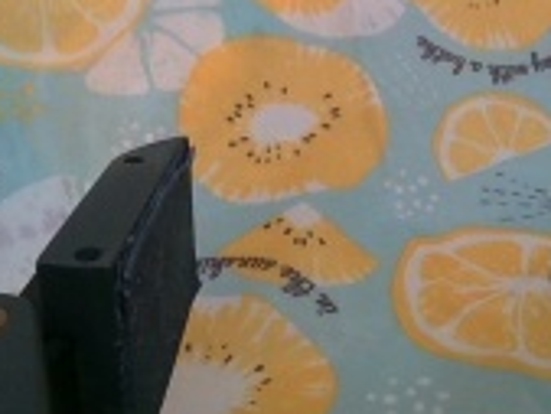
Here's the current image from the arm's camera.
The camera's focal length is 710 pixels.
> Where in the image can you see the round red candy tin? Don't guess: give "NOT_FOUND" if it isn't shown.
NOT_FOUND
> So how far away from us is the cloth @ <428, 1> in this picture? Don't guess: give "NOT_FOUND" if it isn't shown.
approximately 180 mm
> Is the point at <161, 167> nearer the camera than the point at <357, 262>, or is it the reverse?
the point at <161, 167>
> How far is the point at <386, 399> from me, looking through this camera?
approximately 113 mm
